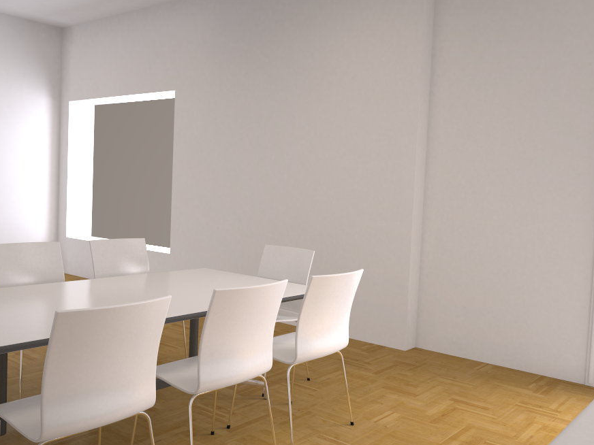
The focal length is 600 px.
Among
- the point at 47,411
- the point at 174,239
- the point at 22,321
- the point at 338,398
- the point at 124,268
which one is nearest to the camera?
the point at 47,411

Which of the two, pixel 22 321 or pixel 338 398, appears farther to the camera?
pixel 338 398

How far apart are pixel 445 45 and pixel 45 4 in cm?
513

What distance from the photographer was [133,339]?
226 cm

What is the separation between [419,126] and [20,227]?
19.5ft

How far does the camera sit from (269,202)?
6209 millimetres

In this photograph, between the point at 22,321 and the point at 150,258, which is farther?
the point at 150,258

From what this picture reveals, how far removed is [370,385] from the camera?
4254 millimetres

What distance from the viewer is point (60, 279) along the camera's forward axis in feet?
13.5

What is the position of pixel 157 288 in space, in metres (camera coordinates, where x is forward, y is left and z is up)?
(3.69, 0.85, -0.40)

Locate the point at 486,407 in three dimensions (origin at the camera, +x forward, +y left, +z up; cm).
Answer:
(389, -123, -120)

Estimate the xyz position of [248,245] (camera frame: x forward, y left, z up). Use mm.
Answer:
(6401, 507, -241)

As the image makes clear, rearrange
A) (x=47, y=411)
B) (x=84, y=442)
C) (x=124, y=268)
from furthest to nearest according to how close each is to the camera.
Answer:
(x=124, y=268) > (x=84, y=442) > (x=47, y=411)

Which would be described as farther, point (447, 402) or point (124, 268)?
point (124, 268)

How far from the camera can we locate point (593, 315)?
438 centimetres

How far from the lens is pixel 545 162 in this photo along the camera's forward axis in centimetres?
462

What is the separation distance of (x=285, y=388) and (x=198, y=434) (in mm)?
929

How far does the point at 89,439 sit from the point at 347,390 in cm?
143

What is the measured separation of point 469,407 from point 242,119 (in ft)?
12.5

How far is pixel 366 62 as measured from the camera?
214 inches

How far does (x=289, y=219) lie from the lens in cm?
603

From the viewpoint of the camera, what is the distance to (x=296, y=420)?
355 centimetres

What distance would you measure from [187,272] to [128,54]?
4354 millimetres
